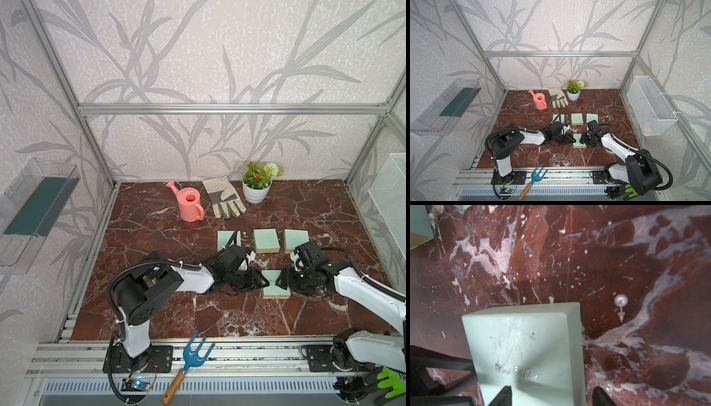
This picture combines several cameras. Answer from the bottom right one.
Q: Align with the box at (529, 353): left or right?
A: left
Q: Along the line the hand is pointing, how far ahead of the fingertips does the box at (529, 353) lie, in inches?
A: 0.2 in
